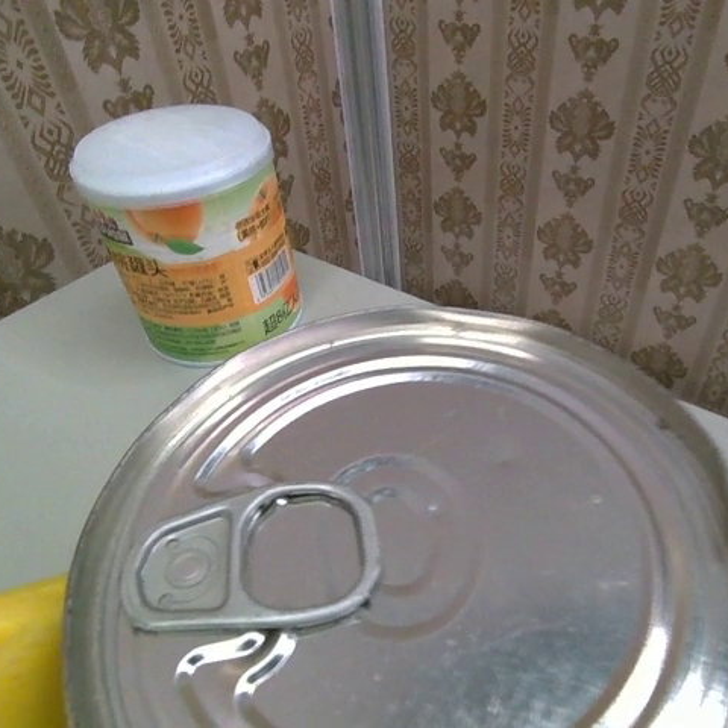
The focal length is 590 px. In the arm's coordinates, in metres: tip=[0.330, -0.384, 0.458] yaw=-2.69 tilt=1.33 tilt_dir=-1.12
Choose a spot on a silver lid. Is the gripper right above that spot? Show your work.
Silver lid: at (417, 531)
Where the gripper would land: (433, 581)
Gap right in the image ≈ -0.002 m
Gap up in the image ≈ -0.006 m (measured in the arm's xy plane; from this camera angle, the point appears above the landing spot)
Image right, in the arm's axes = (cos(yaw), sin(yaw)) = (cos(-2.69), sin(-2.69)) = (-0.900, -0.436)
Image up, in the arm's axes = (-sin(yaw), cos(yaw)) = (0.436, -0.900)
Move = gap right × image right + gap up × image up = -0.002 × (-0.900, -0.436) + (-0.006) × (0.436, -0.900) = (-0.001, 0.006) m
Target = tip + move = (0.330, -0.384) + (-0.001, 0.006) = (0.329, -0.378) m
Distance to move = √((-0.001)² + 0.006²) = 0.006 m
Lined up (within 0.02 m)? 0.006 < 0.02, so yes
